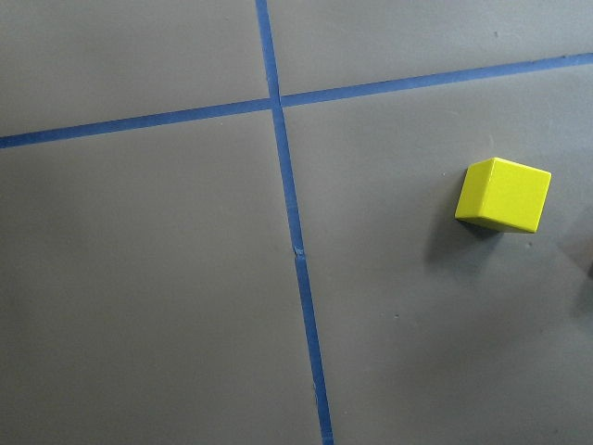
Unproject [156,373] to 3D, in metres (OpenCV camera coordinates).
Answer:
(-0.122, 0.128, 0.374)

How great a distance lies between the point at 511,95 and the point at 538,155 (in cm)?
5.9

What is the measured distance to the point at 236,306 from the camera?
37.6 cm

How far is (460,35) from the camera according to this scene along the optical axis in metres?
0.38

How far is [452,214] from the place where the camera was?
1.257ft

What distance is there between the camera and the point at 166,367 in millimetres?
374

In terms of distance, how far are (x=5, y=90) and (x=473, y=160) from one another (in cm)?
41.4

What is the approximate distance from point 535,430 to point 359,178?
0.28 m

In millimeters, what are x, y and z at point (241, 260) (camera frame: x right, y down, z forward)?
(-49, 31, 377)

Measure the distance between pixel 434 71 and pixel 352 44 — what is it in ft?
0.25

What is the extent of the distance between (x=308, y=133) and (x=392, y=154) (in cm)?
7.7

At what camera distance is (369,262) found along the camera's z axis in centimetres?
38.1

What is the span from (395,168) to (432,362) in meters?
0.18

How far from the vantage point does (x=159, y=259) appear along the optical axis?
37.4 centimetres

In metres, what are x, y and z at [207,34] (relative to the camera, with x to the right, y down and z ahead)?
(-0.078, -0.166, 0.376)

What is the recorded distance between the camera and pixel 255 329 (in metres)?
0.38

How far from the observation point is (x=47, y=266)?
37.1 centimetres

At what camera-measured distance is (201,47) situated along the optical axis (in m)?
0.38
